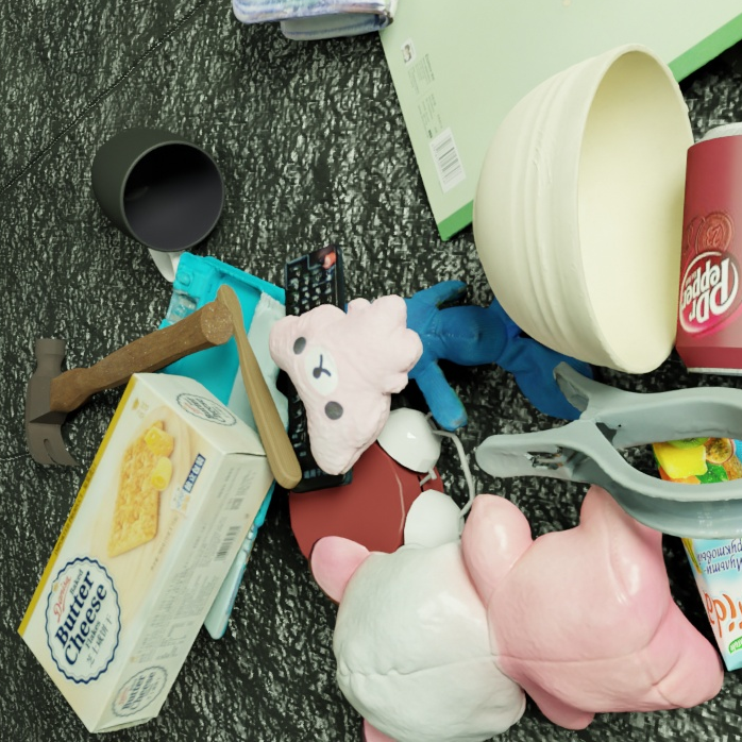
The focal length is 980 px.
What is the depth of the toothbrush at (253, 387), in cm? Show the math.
Edges: (220, 288), (292, 487)
Physical span across the view ≈ 13.4 cm
Span in pixels = √((292 - 220)² + (487 - 288)²) = 212 px
Distance = focal length × physical span / span in pixels = 980 × 13.4 / 212 = 61.9 cm
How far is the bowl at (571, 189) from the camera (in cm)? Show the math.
Edges: (623, 46), (592, 364)
Physical span across the view ≈ 15.5 cm
Span in pixels = √((623 - 592)² + (364 - 46)²) = 320 px
Distance = focal length × physical span / span in pixels = 980 × 15.5 / 320 = 47.5 cm
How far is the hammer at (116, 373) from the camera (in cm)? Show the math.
Edges: (30, 453), (221, 301)
Physical span across the view ≈ 18.7 cm
Span in pixels = √((221 - 30)² + (453 - 301)²) = 244 px
Distance = focal length × physical span / span in pixels = 980 × 18.7 / 244 = 75.1 cm
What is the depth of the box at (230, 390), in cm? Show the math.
Edges: (213, 256), (220, 638)
Physical span across the view ≈ 27.3 cm
Span in pixels = √((220 - 213)² + (638 - 256)²) = 382 px
Distance = focal length × physical span / span in pixels = 980 × 27.3 / 382 = 70.0 cm
